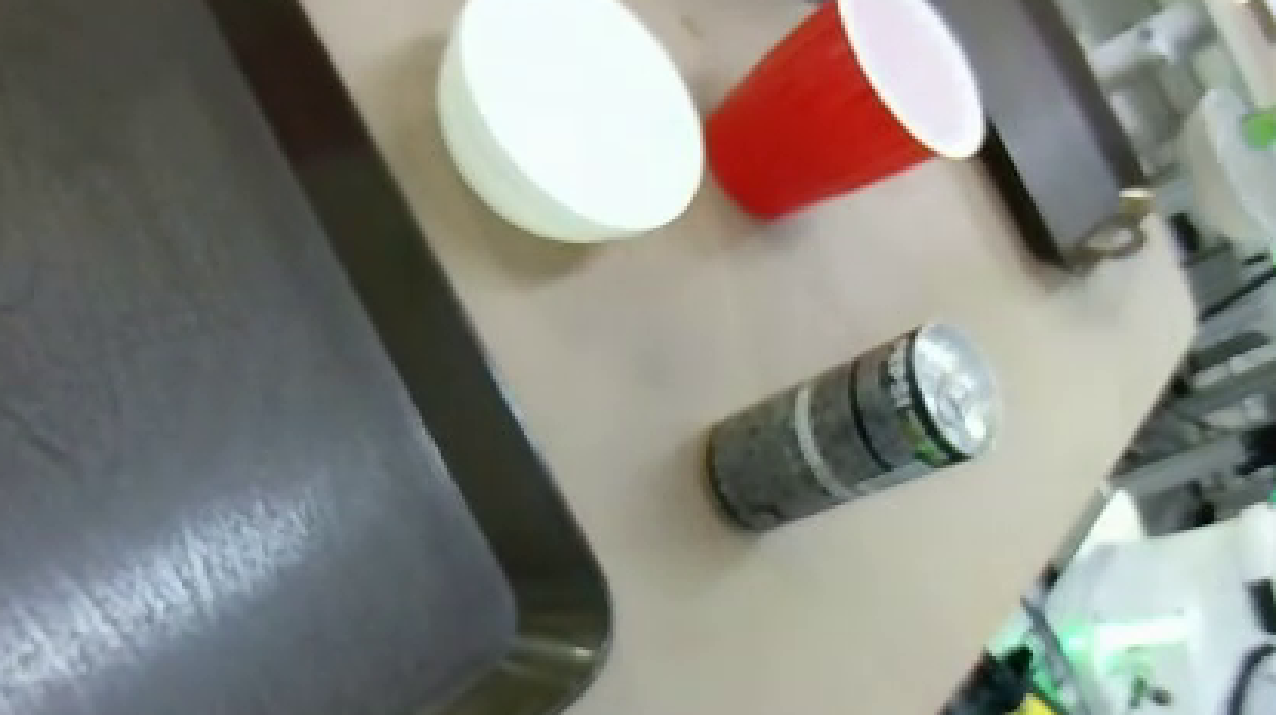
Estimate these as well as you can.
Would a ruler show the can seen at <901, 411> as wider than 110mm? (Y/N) N.
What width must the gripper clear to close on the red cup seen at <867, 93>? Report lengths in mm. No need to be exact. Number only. 77
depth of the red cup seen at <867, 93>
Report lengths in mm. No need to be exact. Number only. 432
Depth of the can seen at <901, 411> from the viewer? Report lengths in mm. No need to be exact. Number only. 370
